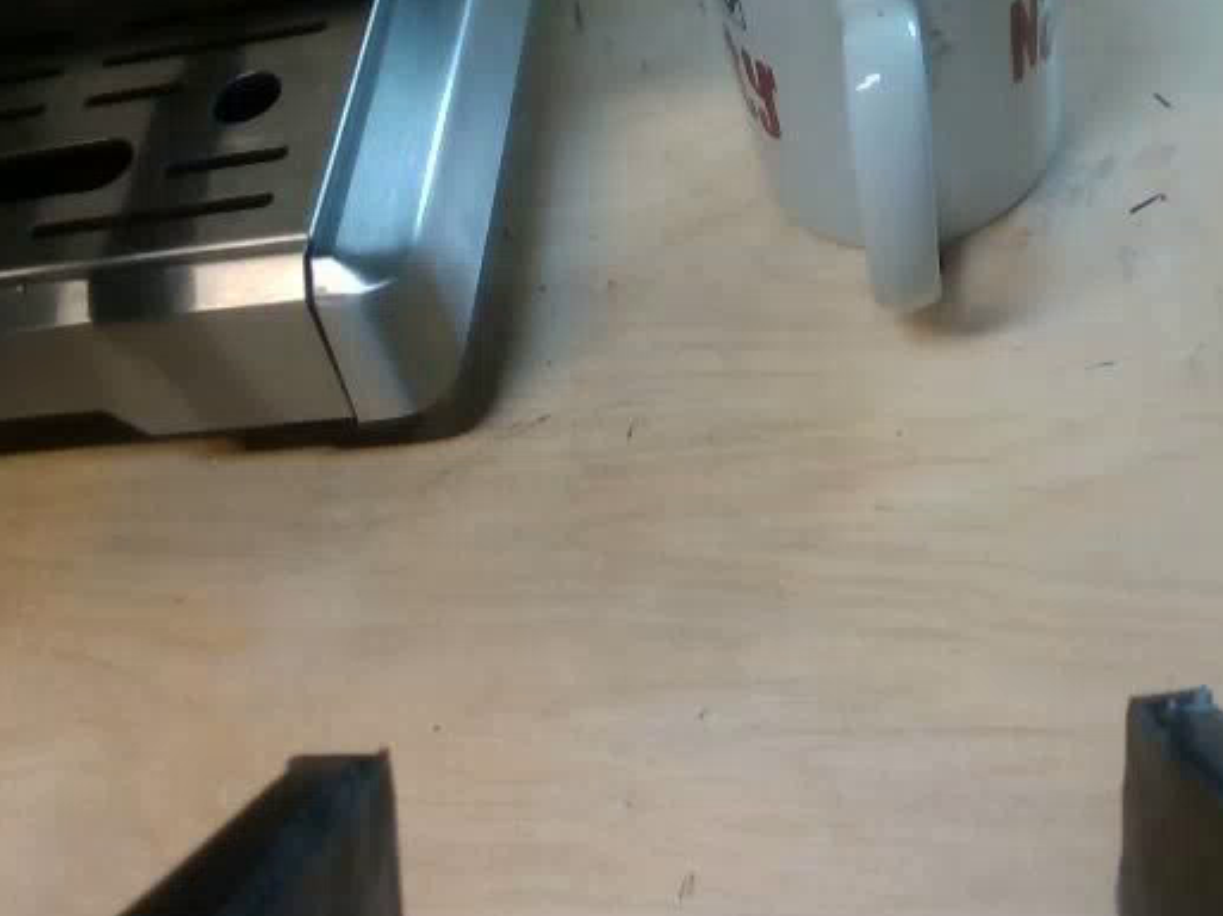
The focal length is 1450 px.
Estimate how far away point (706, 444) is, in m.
0.354
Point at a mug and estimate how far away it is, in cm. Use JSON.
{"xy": [895, 46], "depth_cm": 29.8}
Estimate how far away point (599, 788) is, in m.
0.309
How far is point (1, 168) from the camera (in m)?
0.385
